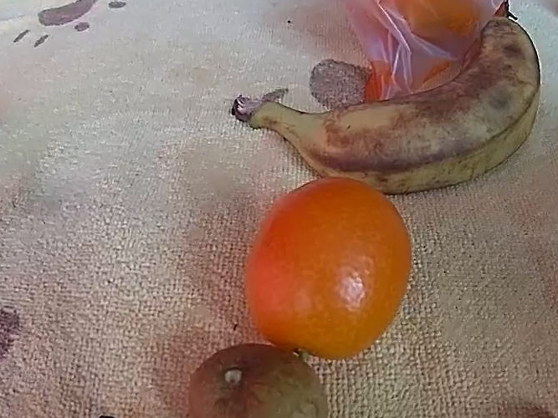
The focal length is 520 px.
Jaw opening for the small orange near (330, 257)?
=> 3.4 cm
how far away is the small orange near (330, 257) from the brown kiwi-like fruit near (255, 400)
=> 3.2 cm
